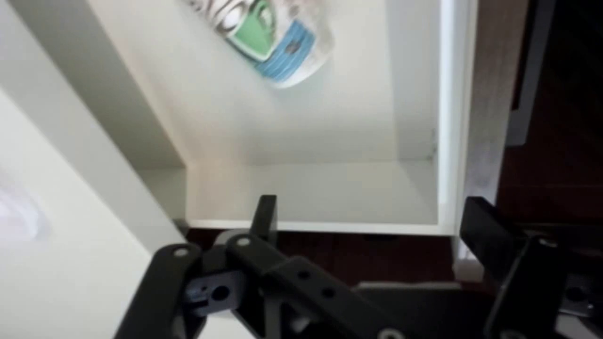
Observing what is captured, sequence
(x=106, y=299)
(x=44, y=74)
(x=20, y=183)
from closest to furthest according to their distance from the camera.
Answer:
(x=44, y=74)
(x=20, y=183)
(x=106, y=299)

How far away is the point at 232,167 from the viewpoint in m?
0.418

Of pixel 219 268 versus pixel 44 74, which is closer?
pixel 219 268

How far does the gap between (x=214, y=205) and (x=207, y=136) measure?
7.9cm

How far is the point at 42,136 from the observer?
206mm

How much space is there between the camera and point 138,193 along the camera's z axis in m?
0.282

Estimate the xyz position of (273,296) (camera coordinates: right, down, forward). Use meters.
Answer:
(-0.008, 0.034, 0.094)

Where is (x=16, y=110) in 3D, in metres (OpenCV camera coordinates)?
(-0.161, -0.034, 0.194)

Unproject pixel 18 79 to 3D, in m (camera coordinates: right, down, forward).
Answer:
(-0.161, -0.051, 0.195)

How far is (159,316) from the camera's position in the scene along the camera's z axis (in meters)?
0.082

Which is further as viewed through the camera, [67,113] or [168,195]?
[168,195]

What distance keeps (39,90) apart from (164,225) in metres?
0.149

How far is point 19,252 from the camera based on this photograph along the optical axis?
32.4cm

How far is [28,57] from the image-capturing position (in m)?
0.201

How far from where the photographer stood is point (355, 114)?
33.5 cm

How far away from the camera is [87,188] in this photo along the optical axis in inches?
9.24

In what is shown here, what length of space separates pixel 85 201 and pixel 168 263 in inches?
7.20

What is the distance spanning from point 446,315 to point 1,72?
240 mm

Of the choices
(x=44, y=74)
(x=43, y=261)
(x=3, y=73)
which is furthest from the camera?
(x=43, y=261)

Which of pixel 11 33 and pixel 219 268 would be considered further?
pixel 11 33

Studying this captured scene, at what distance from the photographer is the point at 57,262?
323 mm

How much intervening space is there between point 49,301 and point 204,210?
0.705 ft

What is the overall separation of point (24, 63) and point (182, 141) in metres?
0.213
